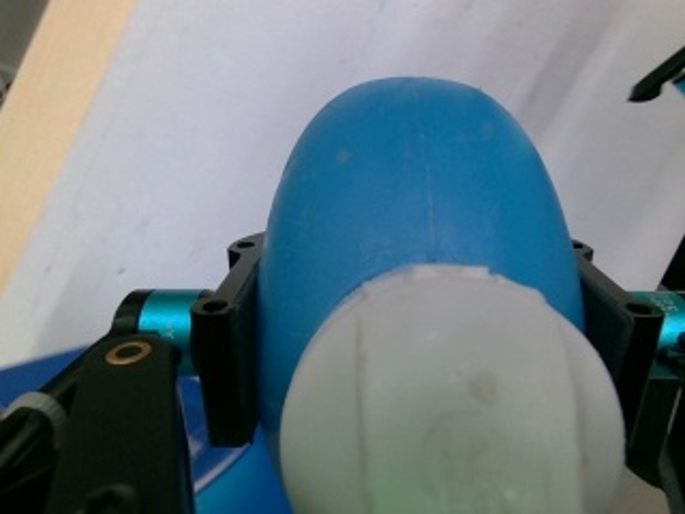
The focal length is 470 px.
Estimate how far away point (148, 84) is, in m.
0.402
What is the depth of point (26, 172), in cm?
41.8
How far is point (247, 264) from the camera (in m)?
0.097
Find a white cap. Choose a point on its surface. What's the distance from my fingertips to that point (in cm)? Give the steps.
Where the fingertips would meet: at (403, 288), depth: about 11.4 cm
White cap: at (452, 416), depth: about 5.2 cm
Ahead = object depth - fingertip depth = 5.2 - 11.4 = -6.2 cm
Right of the fingertips: about 0.0 cm
Down from the fingertips: about 1.0 cm
Straight-line distance = sqrt(ahead^2 + right^2 + down^2) = sqrt((-6.2)^2 + 0.0^2 + 1.0^2) = 6.3 cm
